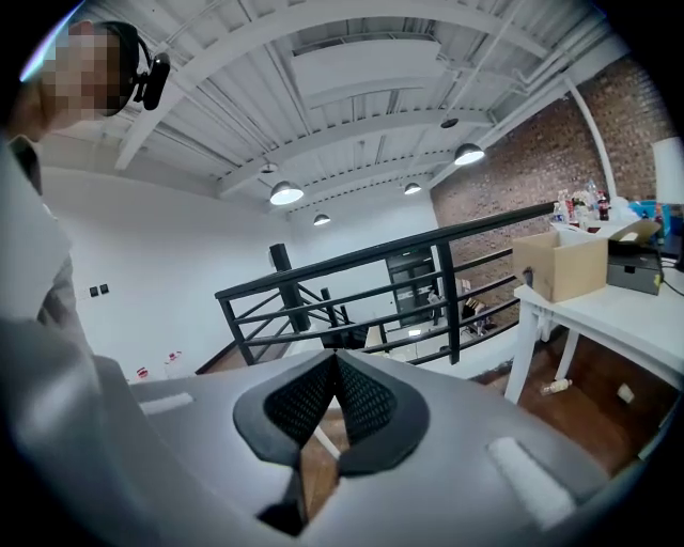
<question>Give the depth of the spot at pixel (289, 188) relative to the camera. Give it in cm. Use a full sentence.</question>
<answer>The z-distance from the camera to the spot at pixel (289, 188) is 205.6 centimetres.</answer>
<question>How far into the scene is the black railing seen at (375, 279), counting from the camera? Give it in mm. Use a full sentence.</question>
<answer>In this image, the depth of the black railing seen at (375, 279) is roughly 5925 millimetres.</answer>
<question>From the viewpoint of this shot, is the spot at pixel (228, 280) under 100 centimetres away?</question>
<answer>No</answer>
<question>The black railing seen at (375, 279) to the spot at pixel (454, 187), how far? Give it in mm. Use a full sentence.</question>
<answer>As the crow flies, the black railing seen at (375, 279) to the spot at pixel (454, 187) is 4069 millimetres.</answer>
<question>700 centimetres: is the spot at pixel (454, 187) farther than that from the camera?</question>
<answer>No</answer>
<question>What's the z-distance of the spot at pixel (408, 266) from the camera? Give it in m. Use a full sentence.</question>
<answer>The camera is separated from the spot at pixel (408, 266) by 6.168 metres.</answer>
